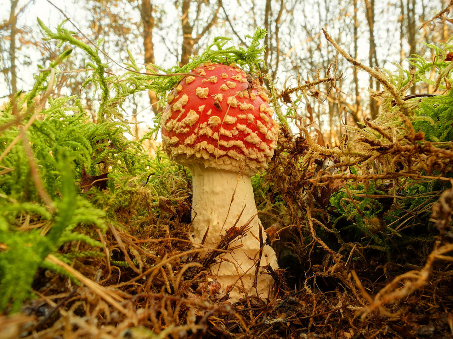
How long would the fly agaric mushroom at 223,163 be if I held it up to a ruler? 0.099 meters
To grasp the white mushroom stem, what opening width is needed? 0.030 meters
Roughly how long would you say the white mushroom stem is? 0.063 meters
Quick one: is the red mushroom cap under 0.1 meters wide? yes
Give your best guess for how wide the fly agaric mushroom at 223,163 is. 0.043 meters
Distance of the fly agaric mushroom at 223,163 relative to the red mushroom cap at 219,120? 0.019 meters
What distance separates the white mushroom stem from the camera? 0.142 meters
